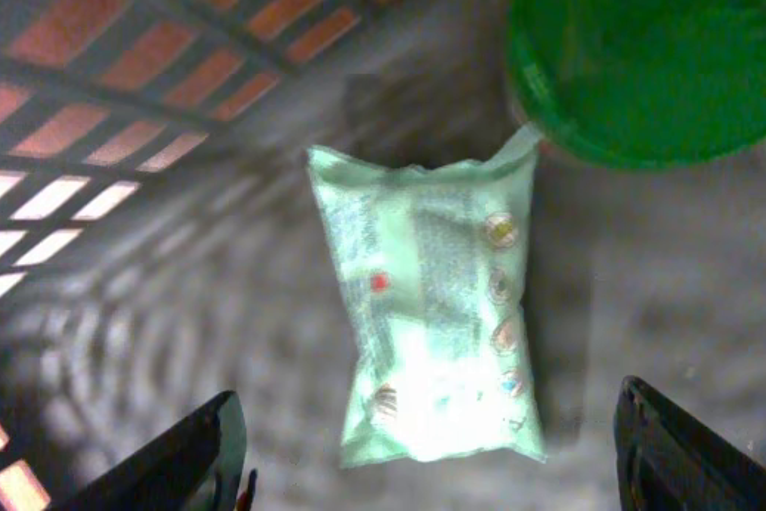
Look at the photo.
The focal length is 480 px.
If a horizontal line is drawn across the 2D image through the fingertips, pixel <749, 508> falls below it.
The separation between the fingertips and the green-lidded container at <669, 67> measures 82 millimetres.
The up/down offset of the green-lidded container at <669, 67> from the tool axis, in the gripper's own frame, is 63 millimetres up.
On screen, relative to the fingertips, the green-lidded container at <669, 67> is higher.
